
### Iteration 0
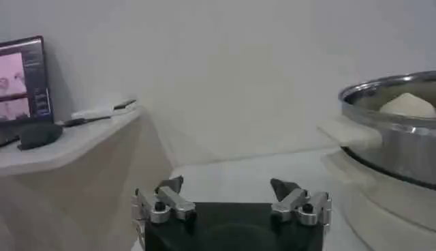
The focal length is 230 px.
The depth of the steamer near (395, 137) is 9.5 inches.
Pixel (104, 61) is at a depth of 25.6 inches.
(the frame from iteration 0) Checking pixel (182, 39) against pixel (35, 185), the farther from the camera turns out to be pixel (35, 185).
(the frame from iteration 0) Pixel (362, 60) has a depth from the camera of 23.0 inches.

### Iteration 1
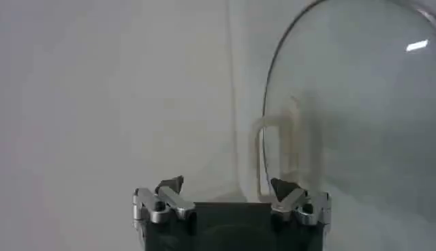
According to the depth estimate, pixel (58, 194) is 22.3 inches from the camera.

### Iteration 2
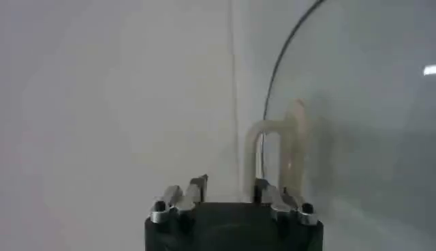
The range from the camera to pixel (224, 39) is 20.9 inches.

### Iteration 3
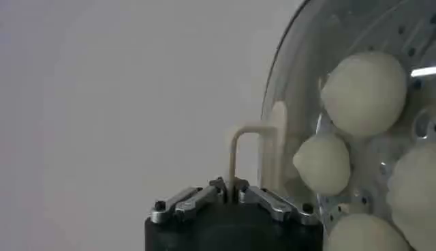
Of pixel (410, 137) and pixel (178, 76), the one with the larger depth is pixel (178, 76).
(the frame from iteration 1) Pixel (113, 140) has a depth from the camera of 22.3 inches.
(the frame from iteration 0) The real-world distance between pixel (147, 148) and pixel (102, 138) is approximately 10.7 inches.
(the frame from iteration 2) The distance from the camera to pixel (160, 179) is 21.9 inches.
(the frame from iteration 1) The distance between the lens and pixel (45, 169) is 21.9 inches.
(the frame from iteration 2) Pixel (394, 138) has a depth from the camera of 5.7 inches.
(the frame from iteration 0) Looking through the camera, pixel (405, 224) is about 10.5 inches away.
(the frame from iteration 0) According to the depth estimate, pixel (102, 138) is 17.7 inches from the camera.
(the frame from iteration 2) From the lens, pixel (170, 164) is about 21.8 inches away.
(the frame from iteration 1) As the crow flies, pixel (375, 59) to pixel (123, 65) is 20.7 inches.
